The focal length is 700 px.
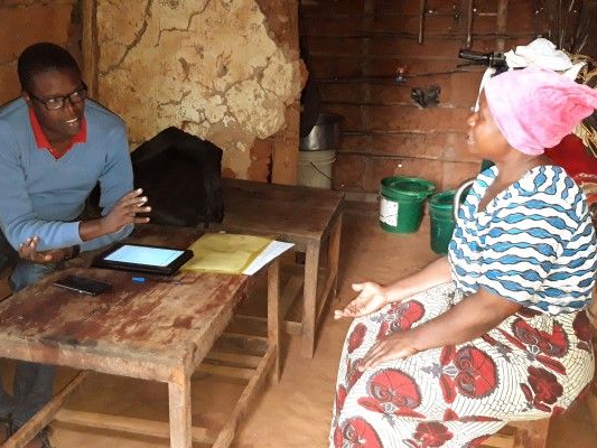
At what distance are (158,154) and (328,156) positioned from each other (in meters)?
2.08

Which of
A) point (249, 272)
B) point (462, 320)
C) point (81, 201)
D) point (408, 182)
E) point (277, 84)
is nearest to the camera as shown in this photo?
point (462, 320)

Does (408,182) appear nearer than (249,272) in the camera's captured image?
No

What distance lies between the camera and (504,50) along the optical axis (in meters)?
5.21

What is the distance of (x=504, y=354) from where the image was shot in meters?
1.92

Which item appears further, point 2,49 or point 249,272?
point 2,49

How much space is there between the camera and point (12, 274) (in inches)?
104

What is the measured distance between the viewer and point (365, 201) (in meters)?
5.97

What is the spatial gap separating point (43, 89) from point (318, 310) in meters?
1.82

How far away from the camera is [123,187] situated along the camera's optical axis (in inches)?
108

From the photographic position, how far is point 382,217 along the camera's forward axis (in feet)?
17.9

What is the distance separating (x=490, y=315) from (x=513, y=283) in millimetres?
103

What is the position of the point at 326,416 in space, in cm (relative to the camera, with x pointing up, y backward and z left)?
(-81, -296, -12)

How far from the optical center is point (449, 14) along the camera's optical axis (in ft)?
17.6

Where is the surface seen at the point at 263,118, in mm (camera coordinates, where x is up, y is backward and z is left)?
(615, -4046, 203)

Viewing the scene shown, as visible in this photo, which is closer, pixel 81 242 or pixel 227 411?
pixel 81 242

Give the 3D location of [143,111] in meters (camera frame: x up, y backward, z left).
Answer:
(0.67, -4.08, 0.92)

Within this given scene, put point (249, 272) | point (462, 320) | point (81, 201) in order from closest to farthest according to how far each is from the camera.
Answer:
point (462, 320) < point (249, 272) < point (81, 201)

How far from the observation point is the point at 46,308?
6.55 feet

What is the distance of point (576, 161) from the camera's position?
10.9ft

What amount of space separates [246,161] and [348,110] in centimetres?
183

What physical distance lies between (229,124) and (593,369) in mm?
2598

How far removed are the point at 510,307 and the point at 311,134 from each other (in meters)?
3.39
